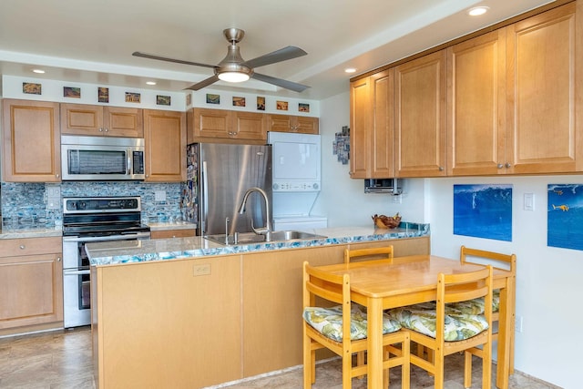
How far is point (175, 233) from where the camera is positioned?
13.6ft

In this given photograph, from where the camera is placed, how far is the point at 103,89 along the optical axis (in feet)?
13.3

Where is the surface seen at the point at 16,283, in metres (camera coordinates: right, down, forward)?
(-2.33, 0.76, 3.53)

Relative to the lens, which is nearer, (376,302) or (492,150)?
(376,302)

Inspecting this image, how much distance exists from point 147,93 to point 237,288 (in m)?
2.55

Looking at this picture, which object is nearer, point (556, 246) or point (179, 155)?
point (556, 246)

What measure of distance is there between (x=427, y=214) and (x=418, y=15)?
1.57m

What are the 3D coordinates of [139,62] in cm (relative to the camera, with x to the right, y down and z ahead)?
(-130, -113, 355)

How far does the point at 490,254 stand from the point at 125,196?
3515 millimetres

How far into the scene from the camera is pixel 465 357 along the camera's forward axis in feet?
8.40

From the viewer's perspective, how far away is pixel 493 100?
2.54 metres

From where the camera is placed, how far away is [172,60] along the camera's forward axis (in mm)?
2412

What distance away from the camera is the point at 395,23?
2.76 metres

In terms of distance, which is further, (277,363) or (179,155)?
(179,155)

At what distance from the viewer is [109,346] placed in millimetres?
2285

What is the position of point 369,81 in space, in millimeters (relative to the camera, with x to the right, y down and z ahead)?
(661, -958, 3521)

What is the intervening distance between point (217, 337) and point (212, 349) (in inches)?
3.0

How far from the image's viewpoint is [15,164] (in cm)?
376

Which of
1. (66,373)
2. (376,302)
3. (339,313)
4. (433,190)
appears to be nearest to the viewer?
(376,302)

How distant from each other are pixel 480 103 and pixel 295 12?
4.24 feet

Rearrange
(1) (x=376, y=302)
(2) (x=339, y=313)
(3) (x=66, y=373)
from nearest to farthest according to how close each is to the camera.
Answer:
(1) (x=376, y=302)
(2) (x=339, y=313)
(3) (x=66, y=373)

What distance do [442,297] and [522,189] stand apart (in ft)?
3.82

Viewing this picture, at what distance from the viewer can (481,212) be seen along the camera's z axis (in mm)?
3021
